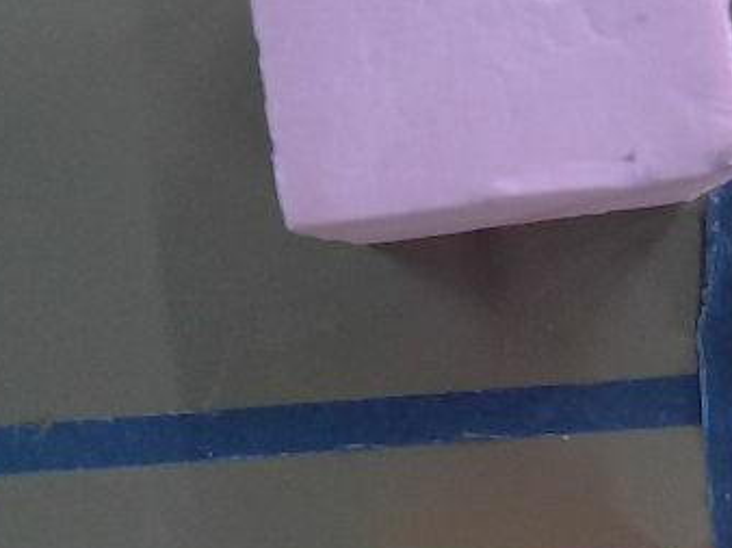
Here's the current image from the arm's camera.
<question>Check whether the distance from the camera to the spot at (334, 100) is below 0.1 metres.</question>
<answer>no</answer>
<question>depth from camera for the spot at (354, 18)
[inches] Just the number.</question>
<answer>5</answer>
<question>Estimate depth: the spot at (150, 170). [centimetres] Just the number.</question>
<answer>20</answer>
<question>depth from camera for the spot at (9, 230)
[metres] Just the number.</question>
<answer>0.21</answer>
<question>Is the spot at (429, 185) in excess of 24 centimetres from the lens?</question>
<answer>no</answer>
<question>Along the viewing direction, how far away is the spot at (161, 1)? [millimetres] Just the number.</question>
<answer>201</answer>
